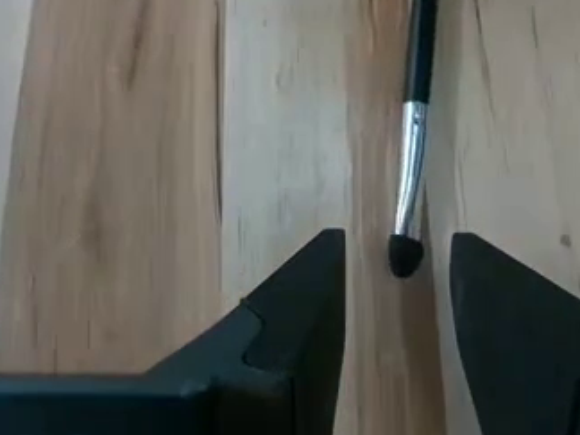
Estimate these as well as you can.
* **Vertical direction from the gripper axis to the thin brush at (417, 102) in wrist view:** up
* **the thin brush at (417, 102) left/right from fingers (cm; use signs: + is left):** -0.4
